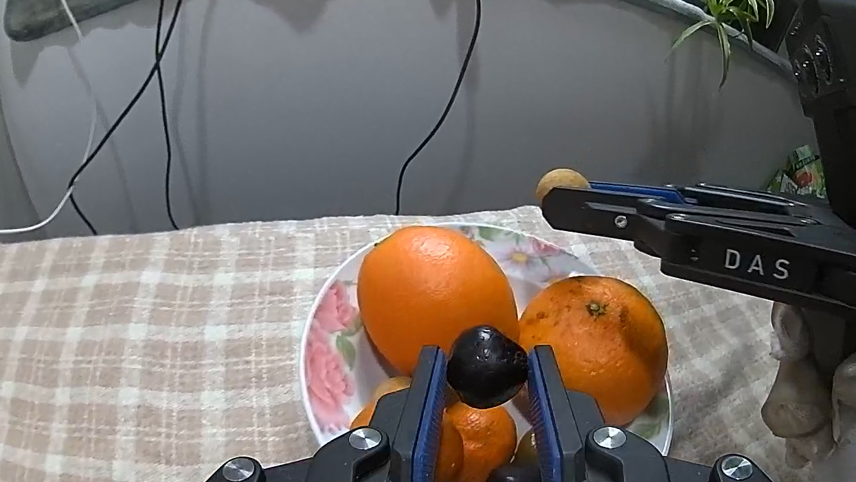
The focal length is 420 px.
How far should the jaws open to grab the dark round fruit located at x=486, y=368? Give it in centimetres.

2.4 centimetres.

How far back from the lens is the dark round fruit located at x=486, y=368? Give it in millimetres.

120 millimetres.

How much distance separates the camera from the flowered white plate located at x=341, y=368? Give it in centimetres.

17.2 centimetres.

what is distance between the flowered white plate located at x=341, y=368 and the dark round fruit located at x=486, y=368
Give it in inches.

3.3 inches.

